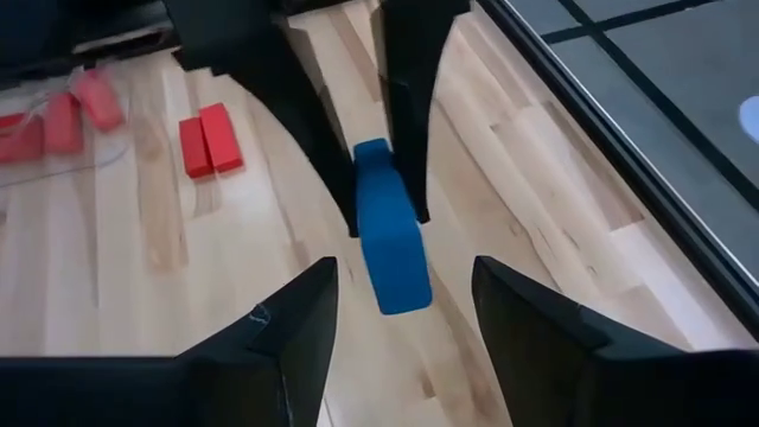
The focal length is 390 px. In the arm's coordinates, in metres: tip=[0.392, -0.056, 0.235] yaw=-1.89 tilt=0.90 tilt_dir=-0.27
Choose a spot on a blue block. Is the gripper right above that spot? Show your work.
Blue block: pixel (388, 227)
Where the gripper would land: (415, 276)
Gap right in the picture ~ -0.007 m
Gap up in the picture ~ 0.007 m
Picture right, in the arm's axes = (cos(yaw), sin(yaw)) = (cos(-1.89), sin(-1.89)) = (-0.314, -0.949)
Picture up, in the arm's axes = (-sin(yaw), cos(yaw)) = (0.949, -0.314)
Move = gap right * picture right + gap up * picture up = -0.007 * (-0.314, -0.949) + 0.007 * (0.949, -0.314) = (0.009, 0.004) m
New position = tip + move = (0.392, -0.056) + (0.009, 0.004) = (0.401, -0.052) m
Distance to move = sqrt(0.009**2 + 0.004**2) = 0.010 m
Lined up (within 0.02 m)? 0.010 < 0.02, so yes
